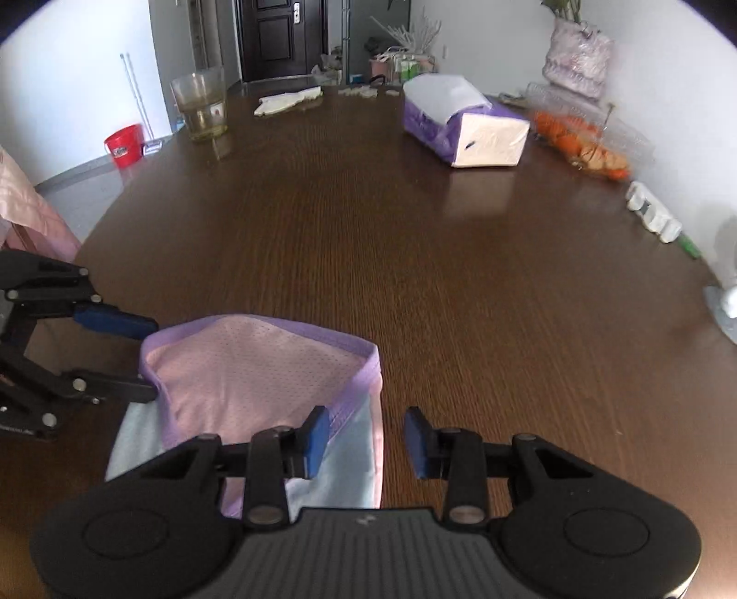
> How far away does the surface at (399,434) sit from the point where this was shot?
Approximately 17.3 centimetres.
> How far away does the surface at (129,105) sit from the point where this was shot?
Approximately 182.4 centimetres.
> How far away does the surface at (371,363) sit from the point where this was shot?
Approximately 18.0 centimetres.
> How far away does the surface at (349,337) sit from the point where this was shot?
Approximately 19.2 centimetres.
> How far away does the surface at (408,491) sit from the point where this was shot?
Approximately 15.4 centimetres.
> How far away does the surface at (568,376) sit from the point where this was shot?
Approximately 19.3 centimetres.
